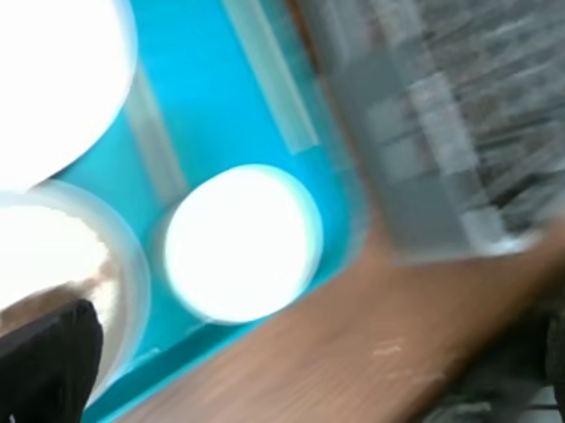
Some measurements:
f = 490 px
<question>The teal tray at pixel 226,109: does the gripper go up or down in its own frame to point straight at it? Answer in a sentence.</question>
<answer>In the gripper frame, the vertical direction toward the teal tray at pixel 226,109 is down.</answer>
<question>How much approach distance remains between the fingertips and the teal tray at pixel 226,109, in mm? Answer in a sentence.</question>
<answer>The gripper's remaining advance to be level with the teal tray at pixel 226,109 is 258 mm.</answer>
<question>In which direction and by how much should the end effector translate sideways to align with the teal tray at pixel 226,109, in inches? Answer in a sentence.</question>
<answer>Seen from the wrist camera, the teal tray at pixel 226,109 is offset from the fingertips by 2.8 in left.</answer>
